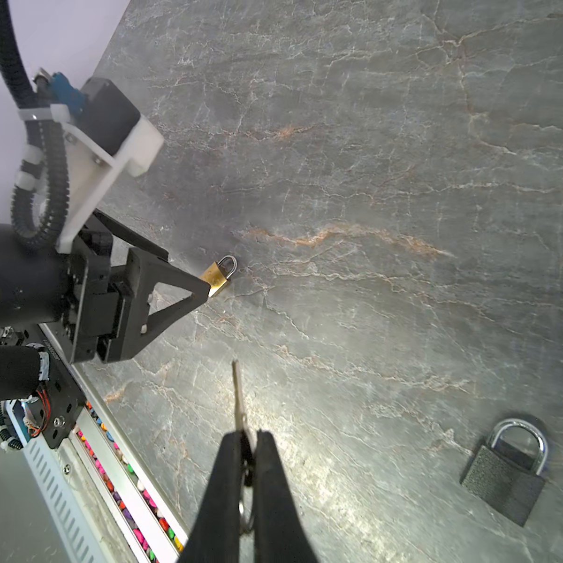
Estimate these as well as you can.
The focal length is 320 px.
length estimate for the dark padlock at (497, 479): 5cm
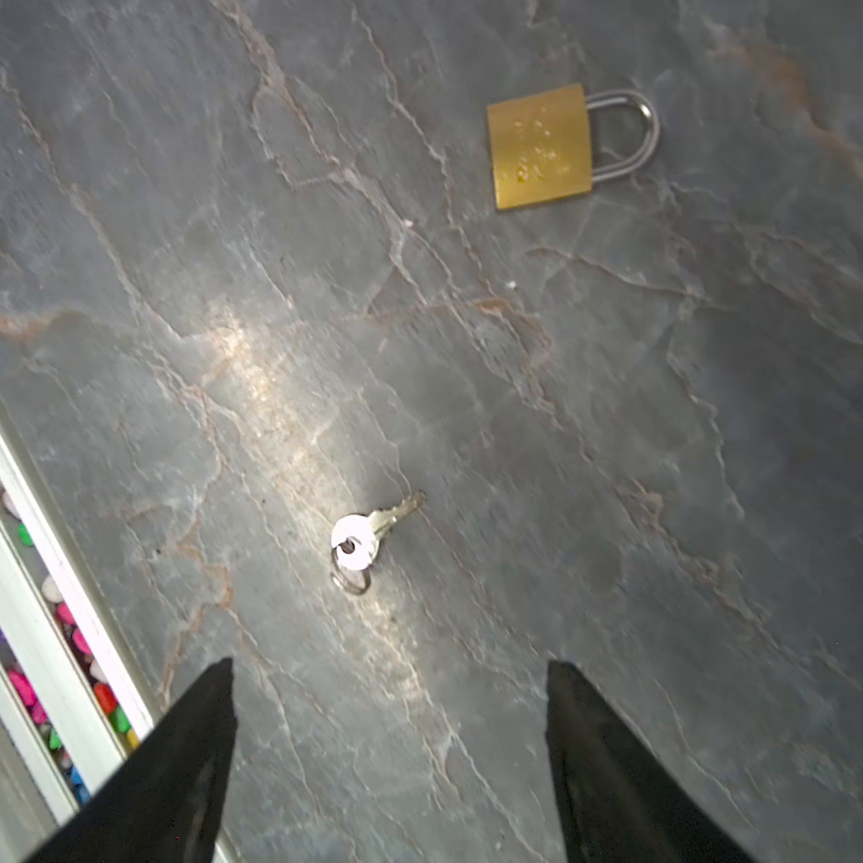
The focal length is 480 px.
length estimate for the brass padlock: 4cm
